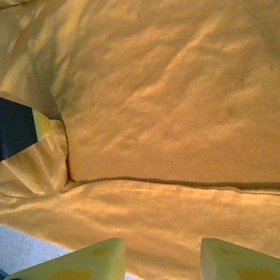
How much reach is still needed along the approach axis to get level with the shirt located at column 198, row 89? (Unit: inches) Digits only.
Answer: 6.1
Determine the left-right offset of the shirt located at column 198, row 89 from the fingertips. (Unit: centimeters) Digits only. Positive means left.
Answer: -3.1
